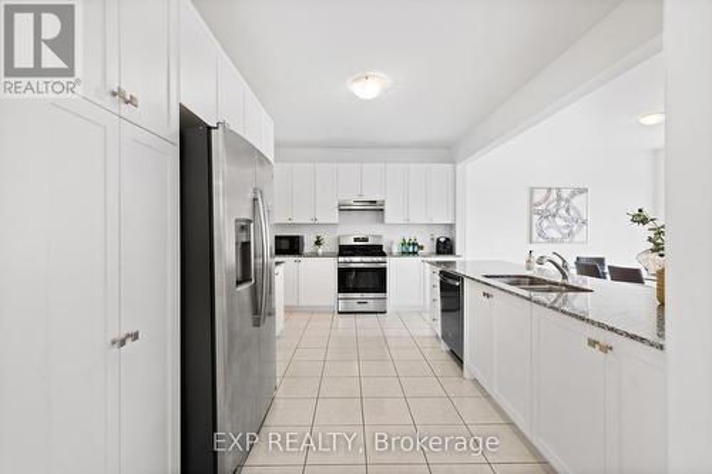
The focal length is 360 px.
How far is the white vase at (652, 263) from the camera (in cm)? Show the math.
Endpoints: (636, 258), (665, 258)
True size ≈ 14.0 cm
Size in the image = 665 - 636 = 29 px
Depth = focal length × true size / size in the image = 360 × 14.0 / 29 = 173.8 cm
